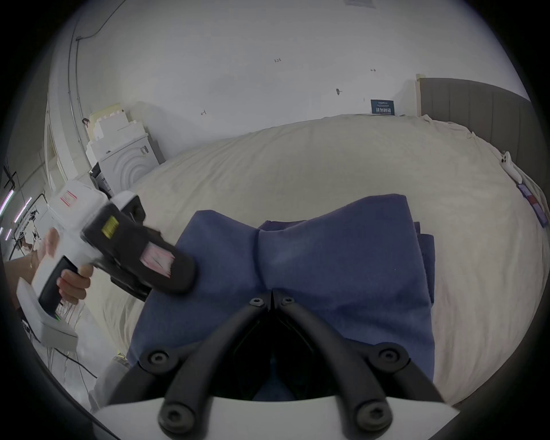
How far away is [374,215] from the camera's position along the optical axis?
0.124 metres

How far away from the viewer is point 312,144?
39.2 cm

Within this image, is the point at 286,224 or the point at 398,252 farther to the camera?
the point at 286,224

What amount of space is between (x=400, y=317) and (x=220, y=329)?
119mm

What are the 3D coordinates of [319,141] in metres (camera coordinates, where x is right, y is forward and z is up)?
(0.120, 0.401, 0.214)

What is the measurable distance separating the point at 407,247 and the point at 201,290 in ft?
0.568

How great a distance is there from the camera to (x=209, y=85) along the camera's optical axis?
84.5 cm

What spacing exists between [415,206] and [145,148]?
1694mm

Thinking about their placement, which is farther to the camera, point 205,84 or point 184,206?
point 205,84

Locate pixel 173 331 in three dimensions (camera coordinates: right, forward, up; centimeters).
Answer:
(-7.8, 9.0, -8.6)

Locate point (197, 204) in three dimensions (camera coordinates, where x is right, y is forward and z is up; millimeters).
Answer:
(-146, 282, 31)

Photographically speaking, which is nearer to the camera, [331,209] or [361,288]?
[361,288]

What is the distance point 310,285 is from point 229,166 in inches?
14.57

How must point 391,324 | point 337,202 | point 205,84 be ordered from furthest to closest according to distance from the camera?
1. point 205,84
2. point 337,202
3. point 391,324

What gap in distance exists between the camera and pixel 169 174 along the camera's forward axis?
1.886ft

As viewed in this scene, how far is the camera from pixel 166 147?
4.017 feet

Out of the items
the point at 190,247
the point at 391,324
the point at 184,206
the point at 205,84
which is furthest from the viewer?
the point at 205,84

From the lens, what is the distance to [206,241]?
149mm

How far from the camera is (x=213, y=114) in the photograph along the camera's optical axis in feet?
3.277

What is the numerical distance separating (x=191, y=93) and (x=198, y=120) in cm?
23.6

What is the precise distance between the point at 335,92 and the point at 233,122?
73.2cm

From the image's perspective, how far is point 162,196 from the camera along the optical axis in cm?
38.3

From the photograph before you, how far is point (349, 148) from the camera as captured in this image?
0.327 m
